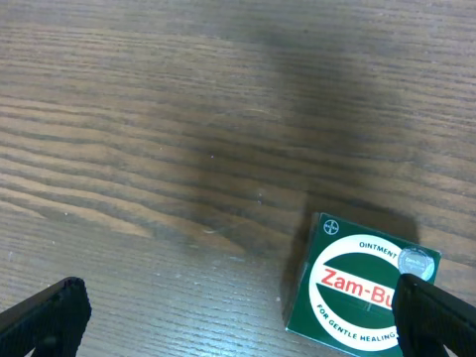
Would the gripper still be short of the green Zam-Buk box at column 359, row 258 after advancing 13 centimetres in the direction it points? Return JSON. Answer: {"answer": false}
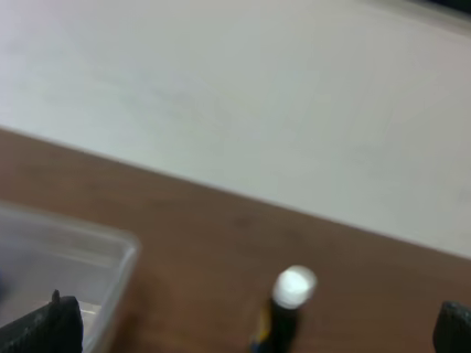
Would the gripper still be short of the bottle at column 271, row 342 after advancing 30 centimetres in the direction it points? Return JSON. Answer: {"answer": false}
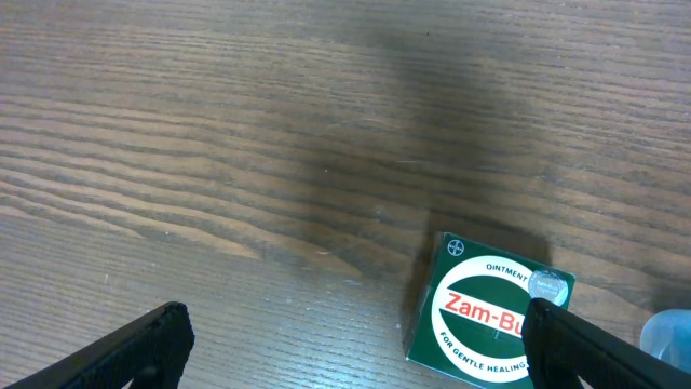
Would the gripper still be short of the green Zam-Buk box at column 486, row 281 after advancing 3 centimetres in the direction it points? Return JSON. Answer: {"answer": true}
